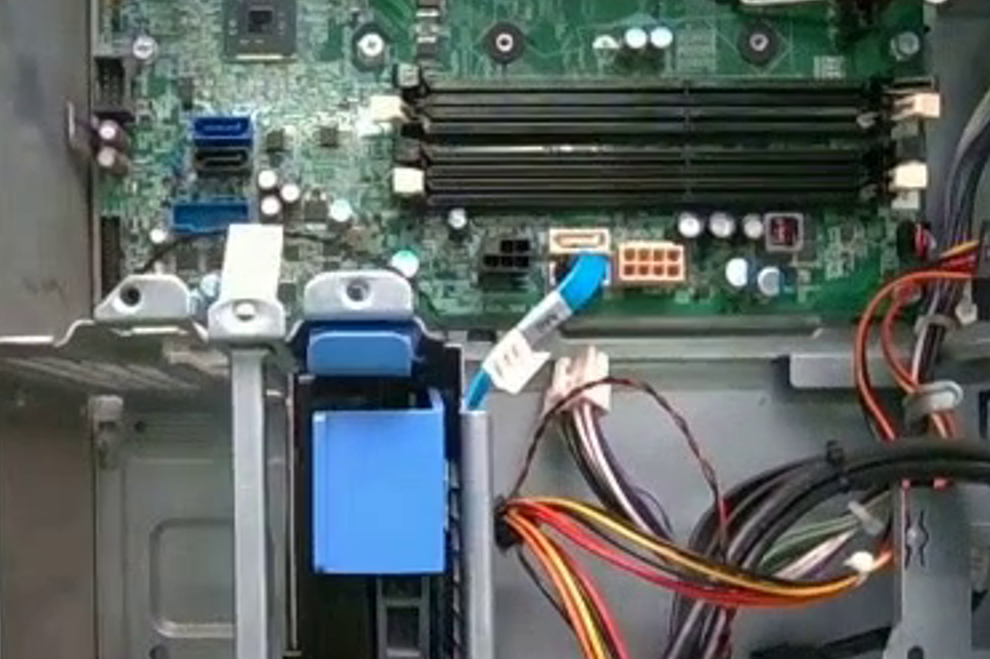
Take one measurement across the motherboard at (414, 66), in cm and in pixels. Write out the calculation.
Real size ≈ 24.3 cm
Edge pixels: (97, 66), (921, 66)
Size in the image = 921 - 97 = 824 px
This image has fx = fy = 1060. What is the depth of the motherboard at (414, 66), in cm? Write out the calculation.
Depth = focal length · real size / size in the image = 1060 · 24.3 / 824 = 31.3 cm
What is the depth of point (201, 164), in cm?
30.3
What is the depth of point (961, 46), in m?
0.322
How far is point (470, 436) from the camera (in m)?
0.181
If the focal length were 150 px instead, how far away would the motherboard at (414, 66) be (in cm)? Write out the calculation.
Depth = focal length · real size / size in the image = 150 · 24.3 / 824 = 4.4 cm
